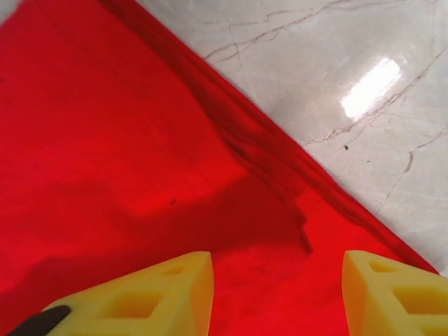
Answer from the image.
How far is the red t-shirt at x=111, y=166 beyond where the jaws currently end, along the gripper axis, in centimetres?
4.1 centimetres
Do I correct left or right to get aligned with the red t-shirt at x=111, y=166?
left
